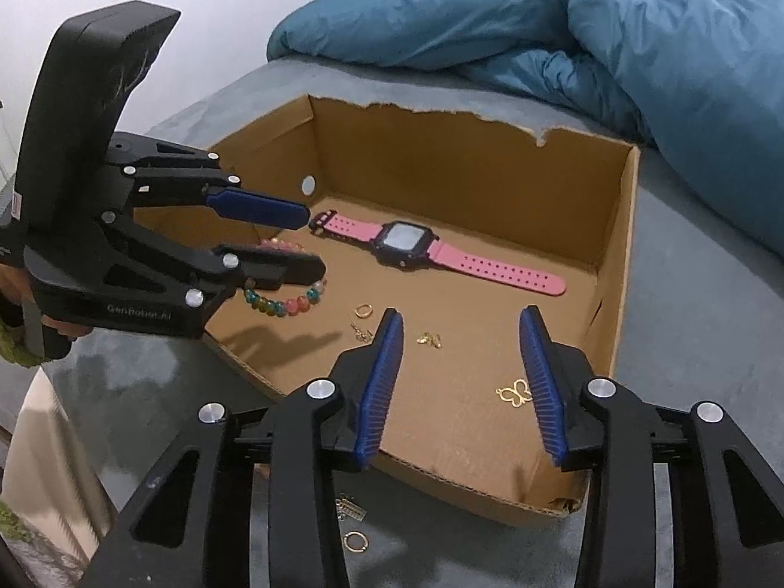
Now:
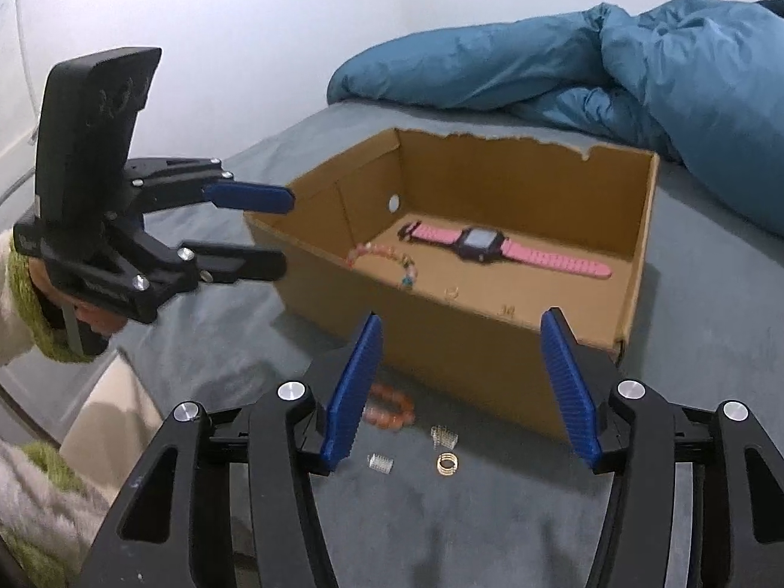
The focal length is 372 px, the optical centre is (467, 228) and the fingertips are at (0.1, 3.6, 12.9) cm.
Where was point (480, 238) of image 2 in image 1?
[403, 237]
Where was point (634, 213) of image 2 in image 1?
[601, 214]
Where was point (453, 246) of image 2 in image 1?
[371, 245]
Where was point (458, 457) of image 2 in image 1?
[368, 536]
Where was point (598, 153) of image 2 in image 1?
[557, 138]
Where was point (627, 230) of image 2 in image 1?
[591, 234]
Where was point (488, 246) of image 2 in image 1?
[411, 248]
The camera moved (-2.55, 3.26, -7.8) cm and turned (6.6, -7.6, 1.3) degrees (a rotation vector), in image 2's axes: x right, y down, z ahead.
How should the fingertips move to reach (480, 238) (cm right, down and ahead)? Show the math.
Match in image 1: (403, 237)
Lens distortion: small
Without the rotation = (403, 237) rotated by (-6.6, 7.6, -1.3) degrees = (453, 281)
Shift in y = 281 - 238 = 43 px
Pixels from centre = 281 - 228 = 53 px
Depth = (focal length * move down - pixels from centre * move ahead) / shift = (372 * 3.26 - 53 * (-7.8)) / 43 = (1212.72 - (-413.4)) / 43 = 1626.12 / 43 = 37.8 cm
Right of the camera = (x - centre x) * depth / focal length = (480 - 467) * 37.8 / 372 = 1.3 cm
Down from the camera = (y - centre y) * depth / focal length = (238 - 228) * 37.8 / 372 = 1.0 cm
From the fingertips = (right, down, depth) - fingertips = (1.3, 1.0, 37.8) - (0.1, 3.6, 12.9) = (1.2, -2.6, 24.9) cm
Between the fingers? no
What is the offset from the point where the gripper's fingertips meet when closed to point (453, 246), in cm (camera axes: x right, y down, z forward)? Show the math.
Match in image 1: (371, 245)
Lens distortion: small
Without the rotation = (371, 245) rotated by (-6.6, 7.6, -1.3) degrees = (422, 289)
Shift in y = 289 - 246 = 43 px
Pixels from centre = 289 - 228 = 61 px
Depth = (focal length * move down - pixels from centre * move ahead) / shift = (372 * 3.26 - 61 * (-7.8)) / 43 = (1212.72 - (-475.8)) / 43 = 1688.52 / 43 = 39.3 cm
Right of the camera = (x - centre x) * depth / focal length = (453 - 467) * 39.3 / 372 = -1.5 cm
Down from the camera = (y - centre y) * depth / focal length = (246 - 228) * 39.3 / 372 = 1.9 cm
From the fingertips = (right, down, depth) - fingertips = (-1.5, 1.9, 39.3) - (0.1, 3.6, 12.9) = (-1.6, -1.7, 26.4) cm
Between the fingers? no
